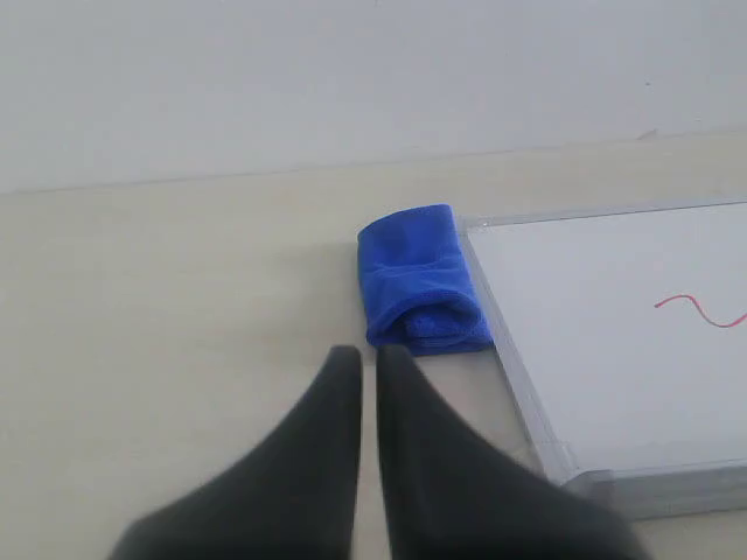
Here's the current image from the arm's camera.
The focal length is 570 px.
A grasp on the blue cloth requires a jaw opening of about 8.1 cm.
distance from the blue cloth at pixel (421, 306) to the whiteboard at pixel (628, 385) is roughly 14.1 cm
